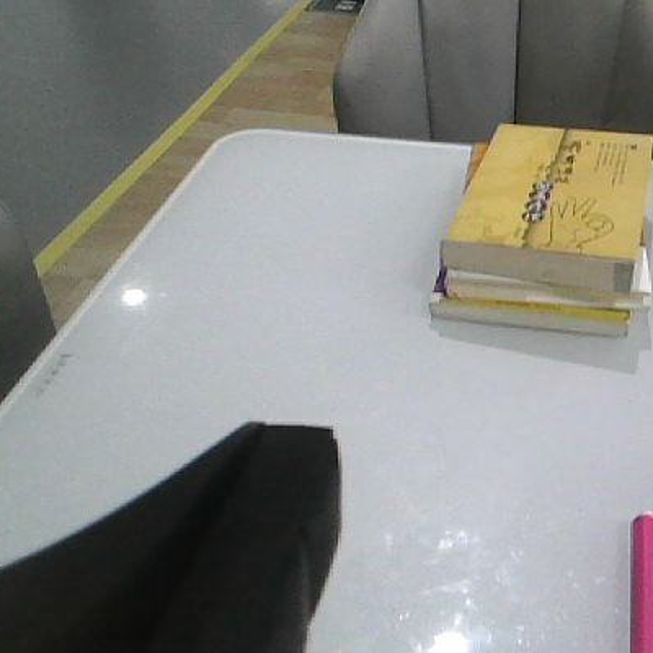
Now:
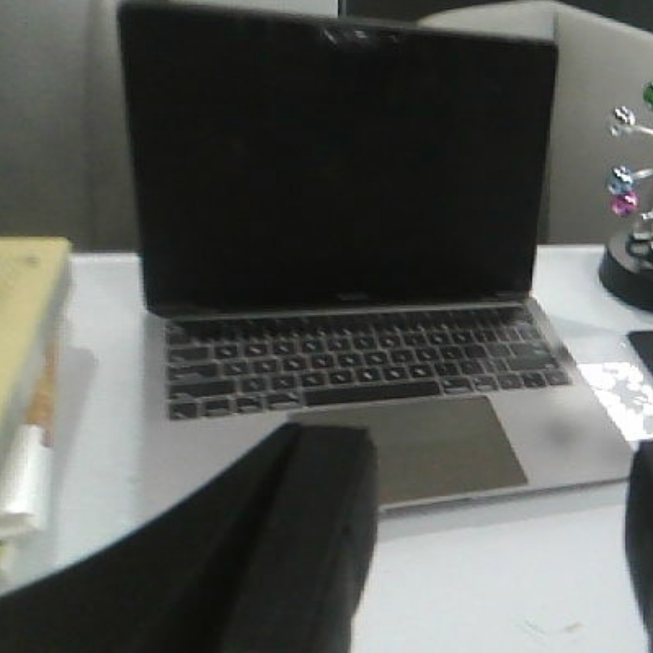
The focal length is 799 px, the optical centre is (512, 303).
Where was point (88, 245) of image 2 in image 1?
hidden
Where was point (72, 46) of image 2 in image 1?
[615, 8]
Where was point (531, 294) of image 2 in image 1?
out of view
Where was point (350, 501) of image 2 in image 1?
on the gripper
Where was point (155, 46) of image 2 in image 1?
out of view
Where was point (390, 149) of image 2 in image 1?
out of view
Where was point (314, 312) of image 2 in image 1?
out of view
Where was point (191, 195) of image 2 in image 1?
out of view
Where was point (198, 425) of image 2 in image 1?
out of view
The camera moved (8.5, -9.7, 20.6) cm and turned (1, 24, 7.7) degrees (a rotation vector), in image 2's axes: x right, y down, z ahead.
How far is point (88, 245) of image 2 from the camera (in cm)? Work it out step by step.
Same point in image 1: hidden, so can't triangulate
Depth ≈ 88.1 cm
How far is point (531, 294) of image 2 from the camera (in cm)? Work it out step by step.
Same point in image 1: out of view, so can't triangulate
Depth ≈ 70.8 cm
